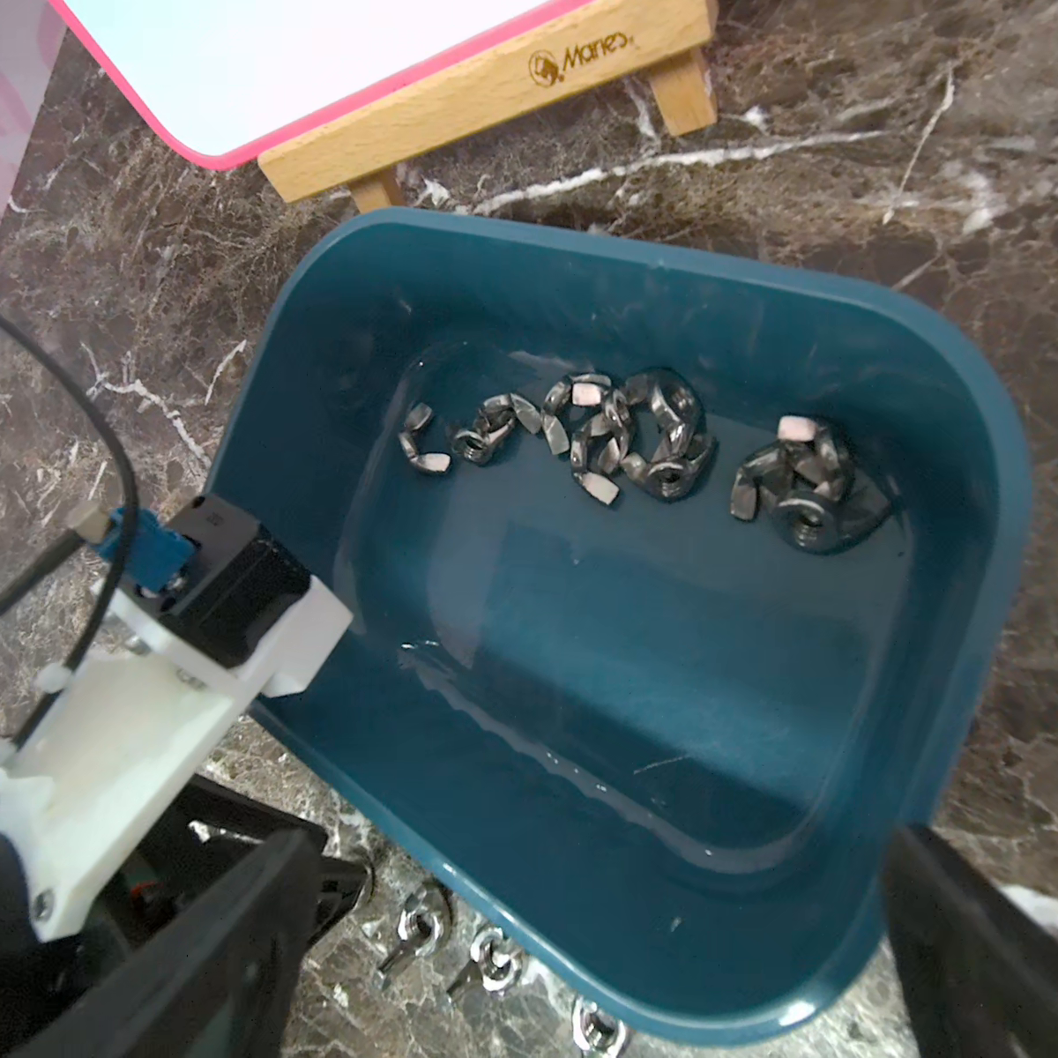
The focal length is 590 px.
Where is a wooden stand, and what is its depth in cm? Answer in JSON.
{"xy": [614, 38], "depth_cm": 19.2}
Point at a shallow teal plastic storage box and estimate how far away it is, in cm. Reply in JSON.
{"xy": [644, 714], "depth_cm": 20.3}
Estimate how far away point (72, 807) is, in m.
0.14
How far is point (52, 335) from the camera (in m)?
0.43
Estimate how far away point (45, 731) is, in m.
0.15
